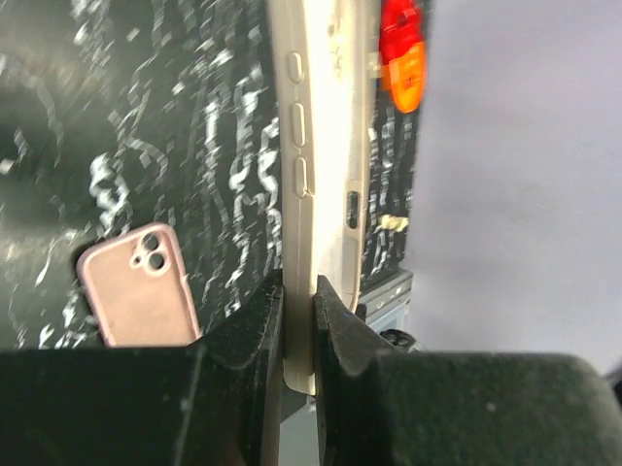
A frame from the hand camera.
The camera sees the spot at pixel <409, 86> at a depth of 20.7 in.
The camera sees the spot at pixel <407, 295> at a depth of 31.6 in.
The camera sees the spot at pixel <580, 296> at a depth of 23.6 in.
